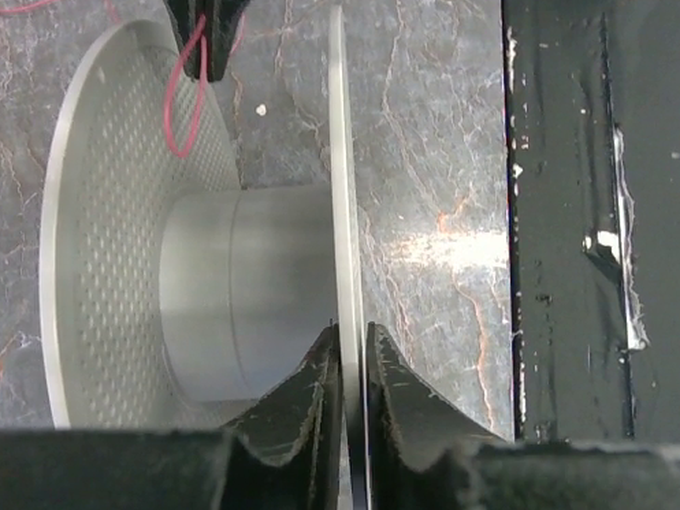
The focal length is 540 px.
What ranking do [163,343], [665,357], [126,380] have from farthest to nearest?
1. [665,357]
2. [163,343]
3. [126,380]

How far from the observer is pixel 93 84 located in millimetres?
141

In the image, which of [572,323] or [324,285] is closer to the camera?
[324,285]

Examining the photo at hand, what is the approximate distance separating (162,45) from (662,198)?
0.280 metres

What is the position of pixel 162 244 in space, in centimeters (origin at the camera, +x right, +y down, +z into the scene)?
(-5.8, -0.3, 17.7)

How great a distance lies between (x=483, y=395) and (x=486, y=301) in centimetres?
5.3

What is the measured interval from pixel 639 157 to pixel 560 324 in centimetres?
11.3

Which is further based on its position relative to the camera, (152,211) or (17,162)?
(17,162)

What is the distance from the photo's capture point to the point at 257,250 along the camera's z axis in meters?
0.177

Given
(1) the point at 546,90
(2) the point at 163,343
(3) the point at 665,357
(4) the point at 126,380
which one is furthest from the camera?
(1) the point at 546,90

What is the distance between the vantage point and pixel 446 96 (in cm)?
33.1

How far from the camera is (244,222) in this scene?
0.598 ft

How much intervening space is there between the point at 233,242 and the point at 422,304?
6.12 inches

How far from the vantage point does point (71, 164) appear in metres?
0.128

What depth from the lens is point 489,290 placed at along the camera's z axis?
1.001 ft

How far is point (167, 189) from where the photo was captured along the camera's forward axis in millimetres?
187

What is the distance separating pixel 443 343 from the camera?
301 mm

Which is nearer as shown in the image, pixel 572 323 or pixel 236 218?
pixel 236 218

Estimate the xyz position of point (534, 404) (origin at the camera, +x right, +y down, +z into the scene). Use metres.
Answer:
(0.108, 0.083, 0.290)

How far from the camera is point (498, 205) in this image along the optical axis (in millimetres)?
315

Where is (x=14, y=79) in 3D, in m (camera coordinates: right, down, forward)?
(-0.208, -0.112, 0.351)

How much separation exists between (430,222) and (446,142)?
0.051 meters

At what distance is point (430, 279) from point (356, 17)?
176 mm
